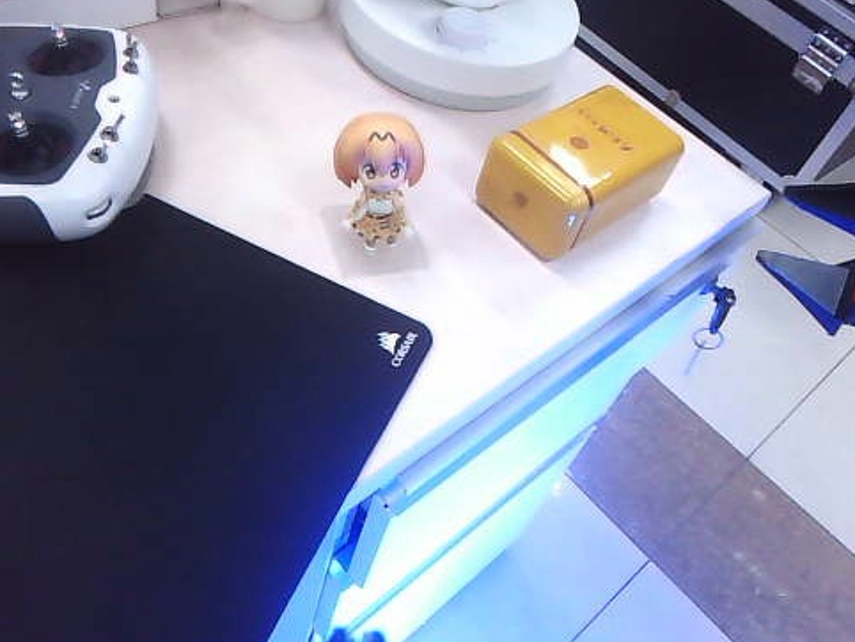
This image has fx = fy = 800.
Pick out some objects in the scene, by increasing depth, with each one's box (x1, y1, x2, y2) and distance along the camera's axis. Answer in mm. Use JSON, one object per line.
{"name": "anime figurine", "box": [333, 114, 424, 250], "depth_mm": 474}
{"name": "yellow metal tin", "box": [475, 87, 683, 259], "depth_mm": 542}

